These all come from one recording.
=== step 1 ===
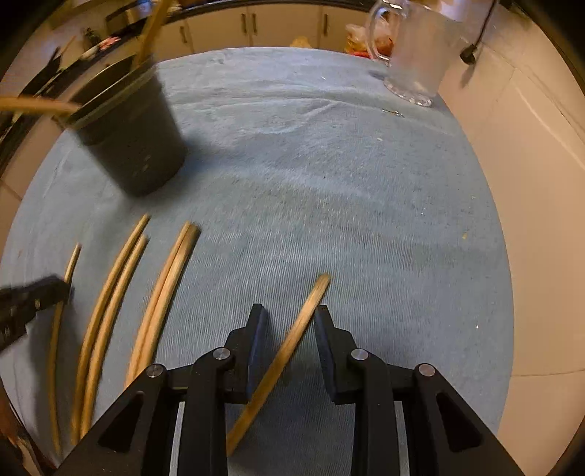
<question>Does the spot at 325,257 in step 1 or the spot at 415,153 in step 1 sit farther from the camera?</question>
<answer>the spot at 415,153 in step 1</answer>
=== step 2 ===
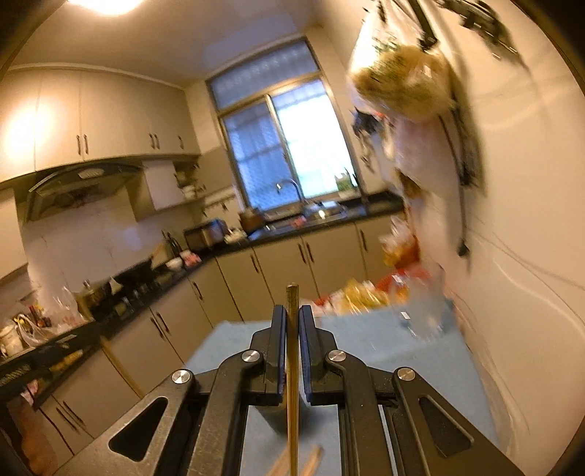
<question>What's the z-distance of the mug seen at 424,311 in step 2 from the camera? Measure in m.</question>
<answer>0.389 m</answer>
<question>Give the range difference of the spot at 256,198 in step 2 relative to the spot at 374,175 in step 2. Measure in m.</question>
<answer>0.496 m</answer>
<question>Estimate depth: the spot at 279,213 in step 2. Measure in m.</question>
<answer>2.123 m</answer>
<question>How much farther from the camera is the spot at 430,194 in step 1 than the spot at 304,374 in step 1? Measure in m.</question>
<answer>0.045 m</answer>
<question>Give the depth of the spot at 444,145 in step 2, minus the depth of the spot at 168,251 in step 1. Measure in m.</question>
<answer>0.286 m</answer>
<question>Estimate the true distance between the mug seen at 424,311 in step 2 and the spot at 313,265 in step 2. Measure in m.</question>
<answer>1.162 m</answer>
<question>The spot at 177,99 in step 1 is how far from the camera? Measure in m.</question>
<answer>0.209 m</answer>
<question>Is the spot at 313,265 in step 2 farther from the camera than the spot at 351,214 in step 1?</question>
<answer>yes</answer>
